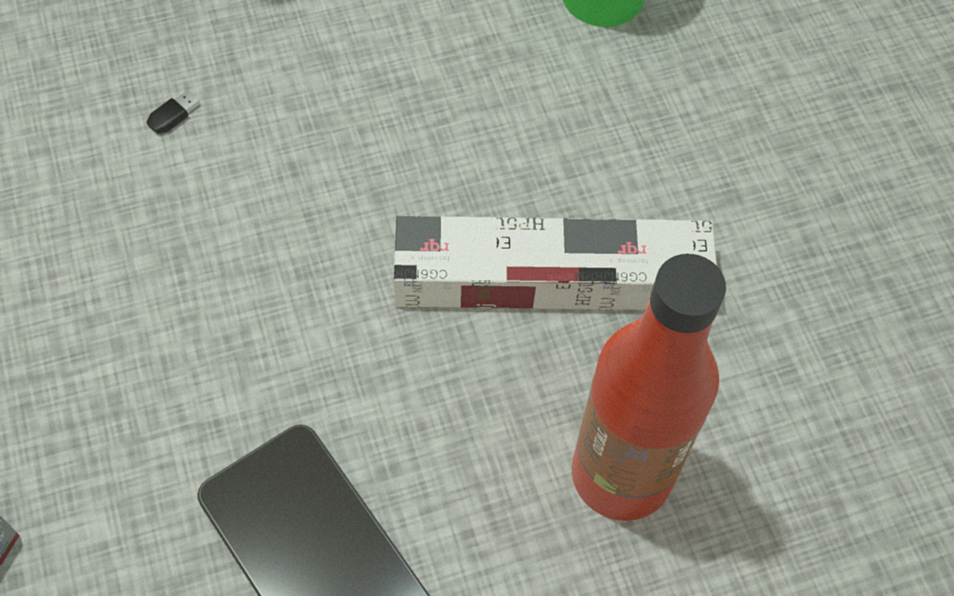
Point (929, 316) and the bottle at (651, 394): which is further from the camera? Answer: Point (929, 316).
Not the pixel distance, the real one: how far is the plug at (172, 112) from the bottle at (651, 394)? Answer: 41.3 centimetres.
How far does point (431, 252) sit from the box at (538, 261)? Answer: 6.4 centimetres.
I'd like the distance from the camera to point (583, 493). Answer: 73.5 centimetres.
